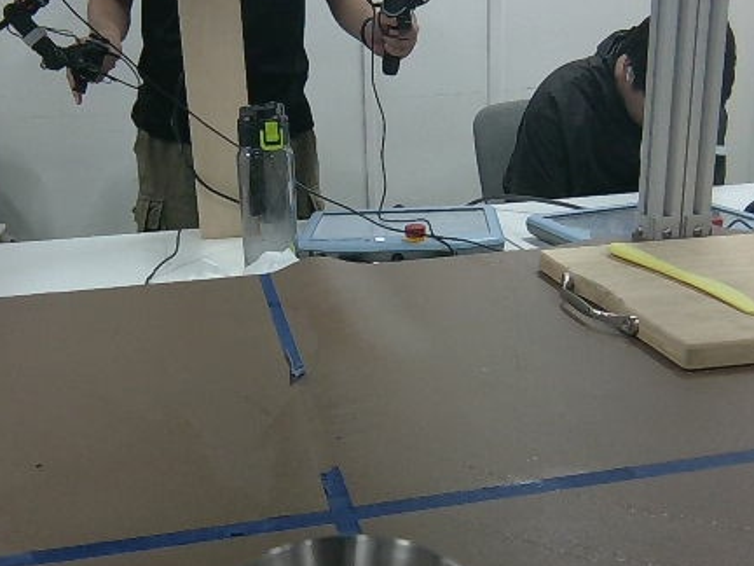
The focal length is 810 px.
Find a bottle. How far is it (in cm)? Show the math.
Position in the image: (266, 184)
Opposite edges: (240, 185), (294, 182)
Apparent span = √((294 − 240)² + (185 − 182)²) = 54 px
Actual span ≈ 6.5 cm
Depth = focal length × actual span ÷ apparent span = 810 × 6.5 ÷ 54 = 97.5 cm
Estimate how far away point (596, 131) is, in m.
1.779
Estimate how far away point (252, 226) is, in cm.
99.1
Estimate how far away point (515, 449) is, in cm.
41.3
